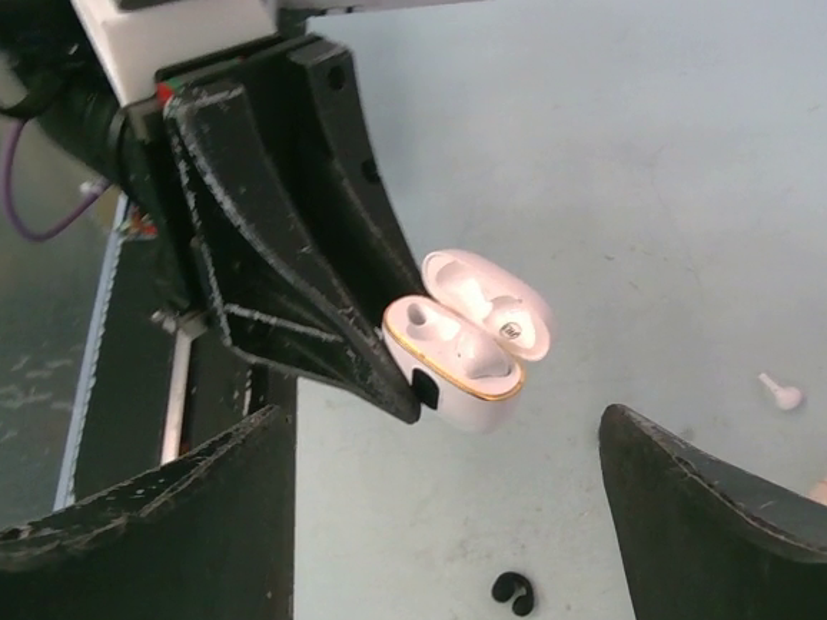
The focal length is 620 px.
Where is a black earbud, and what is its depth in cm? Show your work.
Pixel: (514, 586)
Opposite edges: (496, 579), (534, 605)
Span in the image = sqrt((534 - 496)^2 + (605 - 579)^2) = 46 px
Actual span ≈ 2.7 cm
Distance = focal length * actual span / span in the image = 620 * 2.7 / 46 = 36.4 cm
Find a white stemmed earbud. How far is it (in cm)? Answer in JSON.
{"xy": [787, 397], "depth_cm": 41.8}
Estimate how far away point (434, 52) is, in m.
0.619
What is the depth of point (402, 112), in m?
0.580
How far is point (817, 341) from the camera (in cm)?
44.8
